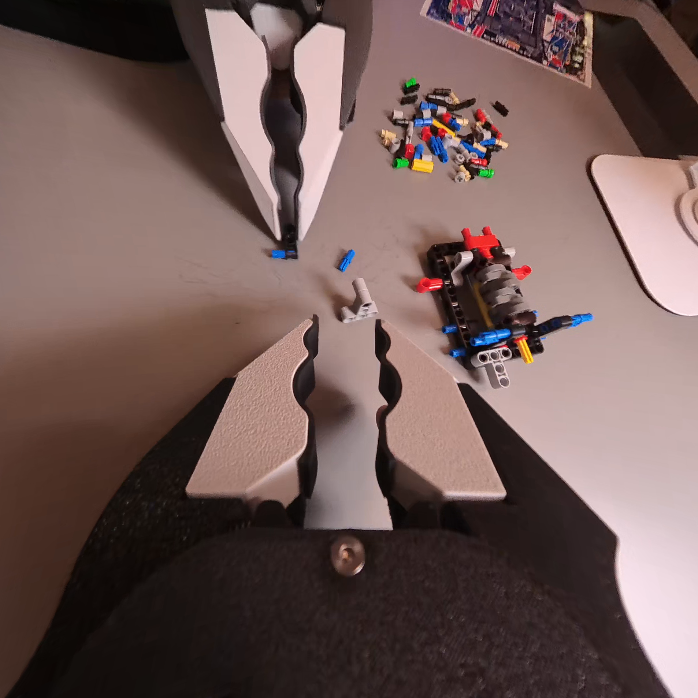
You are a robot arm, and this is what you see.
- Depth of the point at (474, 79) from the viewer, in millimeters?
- 292 millimeters
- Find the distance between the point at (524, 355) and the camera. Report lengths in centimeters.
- 17 centimeters
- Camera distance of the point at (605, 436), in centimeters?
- 19 centimeters
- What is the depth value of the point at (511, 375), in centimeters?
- 19 centimeters
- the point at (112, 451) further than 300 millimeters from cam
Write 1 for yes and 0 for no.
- 0
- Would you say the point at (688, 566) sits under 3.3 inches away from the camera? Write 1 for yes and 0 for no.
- 0
